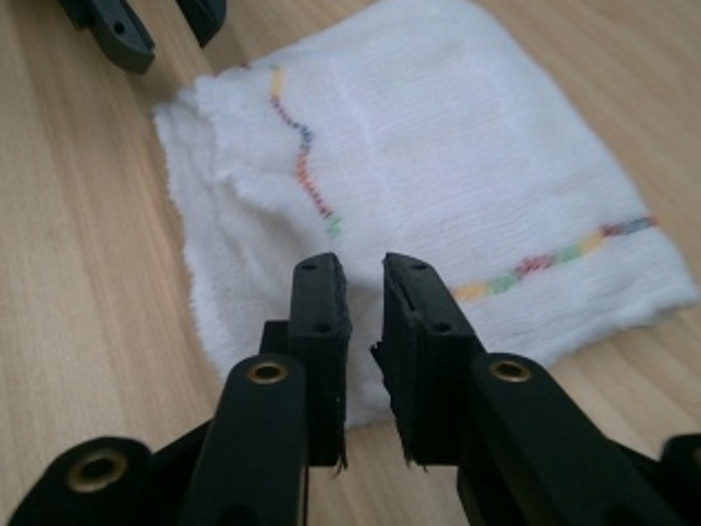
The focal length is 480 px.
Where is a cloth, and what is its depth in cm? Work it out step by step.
Location: (395, 140)
Edges: (193, 291), (590, 132)
Apparent size = sqrt((590 - 193)^2 + (291 - 132)^2) = 428 px
True size: about 13.9 cm
Distance = focal length * true size / apparent size = 480 * 13.9 / 428 = 15.6 cm
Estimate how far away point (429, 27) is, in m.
0.170
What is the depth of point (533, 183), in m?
0.150
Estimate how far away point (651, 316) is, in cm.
14.6
